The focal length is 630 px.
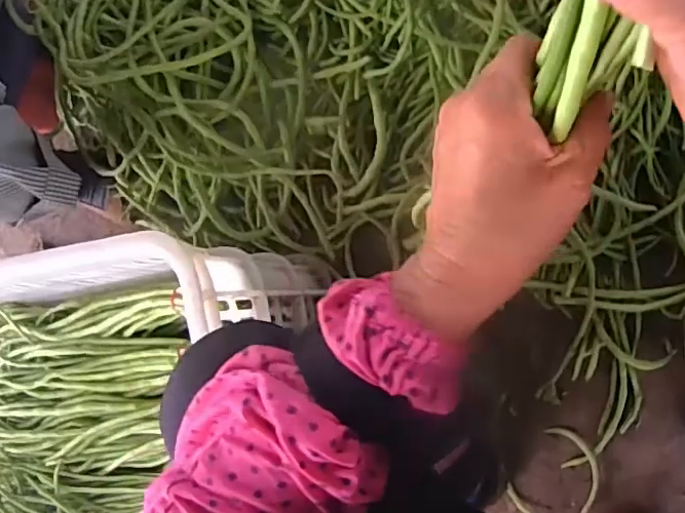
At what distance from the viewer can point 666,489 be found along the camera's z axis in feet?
1.971

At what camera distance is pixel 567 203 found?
0.250m

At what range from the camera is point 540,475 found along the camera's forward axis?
0.659 metres

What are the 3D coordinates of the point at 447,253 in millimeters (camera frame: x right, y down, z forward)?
(42, -1, 256)

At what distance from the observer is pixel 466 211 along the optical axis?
253 mm

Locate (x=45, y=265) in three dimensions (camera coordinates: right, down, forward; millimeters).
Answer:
(-271, 16, 530)

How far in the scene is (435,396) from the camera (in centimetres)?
26.2

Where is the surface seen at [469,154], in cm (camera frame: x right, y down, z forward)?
(5.1, -4.1, 25.0)

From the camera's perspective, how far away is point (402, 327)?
25.3 cm

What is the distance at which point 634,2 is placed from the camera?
16.3 centimetres

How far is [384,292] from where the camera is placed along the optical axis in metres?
0.260

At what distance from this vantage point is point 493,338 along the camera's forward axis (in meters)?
0.675
